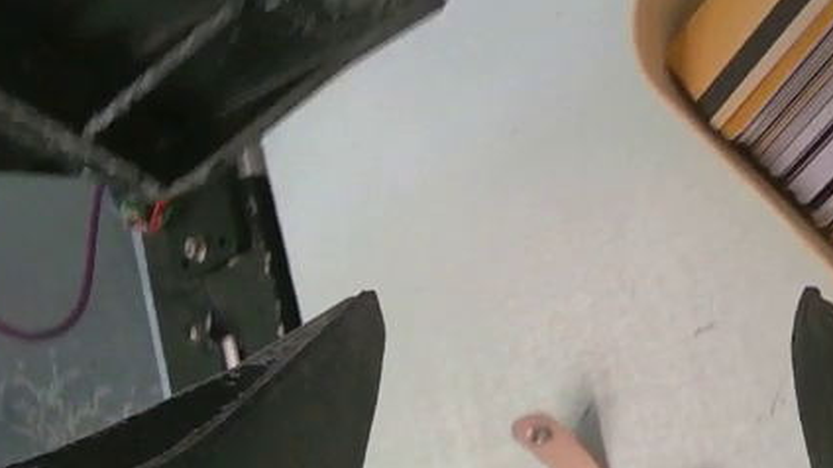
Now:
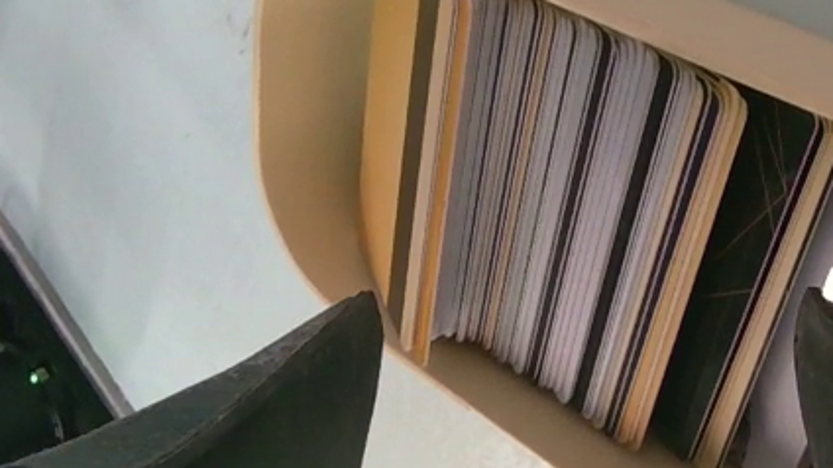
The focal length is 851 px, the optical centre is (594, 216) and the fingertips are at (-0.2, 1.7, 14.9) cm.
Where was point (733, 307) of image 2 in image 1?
out of view
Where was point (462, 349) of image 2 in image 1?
[737, 147]
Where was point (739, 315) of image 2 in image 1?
out of view
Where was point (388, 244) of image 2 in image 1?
[719, 61]
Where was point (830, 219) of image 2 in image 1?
out of view
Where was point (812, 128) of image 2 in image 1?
out of view
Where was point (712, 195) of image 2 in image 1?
out of view
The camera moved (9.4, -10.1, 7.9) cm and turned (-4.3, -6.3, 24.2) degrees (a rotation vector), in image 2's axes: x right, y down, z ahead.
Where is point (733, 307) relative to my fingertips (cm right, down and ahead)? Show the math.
Same point in image 1: out of view, so can't triangulate
Depth ~ 16.8 cm
Right of the camera = (x - centre x) * depth / focal length = (733 - 594) * 16.8 / 851 = 2.7 cm
Down from the camera = (y - centre y) * depth / focal length = (307 - 216) * 16.8 / 851 = 1.8 cm
Offset = (right, down, depth) - fingertips = (2.7, 1.8, 16.8) - (-0.2, 1.7, 14.9) = (2.9, 0.1, 1.9) cm
Between the fingers? maybe
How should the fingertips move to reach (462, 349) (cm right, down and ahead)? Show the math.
Same point in image 1: (737, 147)
Lens distortion: small
Corrected for the turn = (737, 147) rotated by (4.3, 6.3, -24.2) degrees = (779, 7)
Parallax in y = 7 - 349 = -342 px
Pixels from centre = 7 - 216 = -209 px
Depth = (focal length * move down - pixels from centre * move ahead) / parallax = (851 * (-10.1) - (-209) * 7.9) / (-342) = (-8595.1 - (-1651.1)) / (-342) = -6944 / (-342) = 20.3 cm
Right of the camera = (x - centre x) * depth / focal length = (462 - 594) * 20.3 / 851 = -3.1 cm
Down from the camera = (y - centre y) * depth / focal length = (349 - 216) * 20.3 / 851 = 3.2 cm
Offset = (right, down, depth) - fingertips = (-3.1, 3.2, 20.3) - (-0.2, 1.7, 14.9) = (-2.9, 1.5, 5.4) cm
Between the fingers? no
